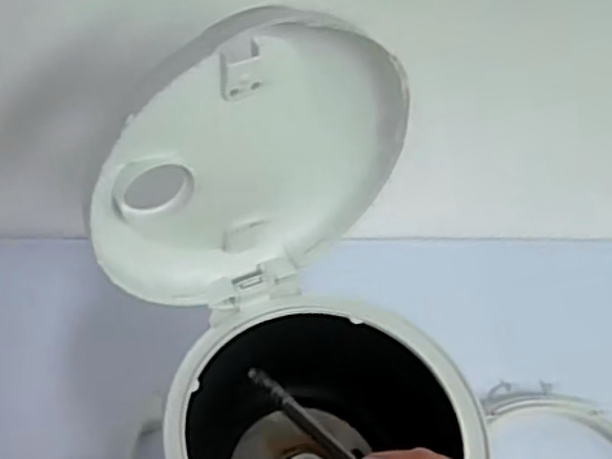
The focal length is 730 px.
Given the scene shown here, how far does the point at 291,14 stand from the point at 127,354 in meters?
0.402

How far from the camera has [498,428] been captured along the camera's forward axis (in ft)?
2.185

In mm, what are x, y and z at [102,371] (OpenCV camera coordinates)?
(-188, 130, 655)

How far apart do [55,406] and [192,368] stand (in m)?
0.227

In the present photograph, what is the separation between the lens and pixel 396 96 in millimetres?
455

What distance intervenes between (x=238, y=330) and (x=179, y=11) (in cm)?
35.8

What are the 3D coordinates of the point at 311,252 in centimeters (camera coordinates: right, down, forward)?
(0.2, 1.7, 52.5)

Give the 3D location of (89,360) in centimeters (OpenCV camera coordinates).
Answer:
(-20.1, 12.2, 66.0)

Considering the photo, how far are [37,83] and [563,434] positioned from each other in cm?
55.6

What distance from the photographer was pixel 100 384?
0.649 m

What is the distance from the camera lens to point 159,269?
18.54 inches

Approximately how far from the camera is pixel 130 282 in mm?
443

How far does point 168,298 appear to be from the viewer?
472mm

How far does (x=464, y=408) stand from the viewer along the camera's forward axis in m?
0.492

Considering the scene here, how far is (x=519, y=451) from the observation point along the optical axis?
0.659 metres

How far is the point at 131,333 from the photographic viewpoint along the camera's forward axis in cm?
67.3
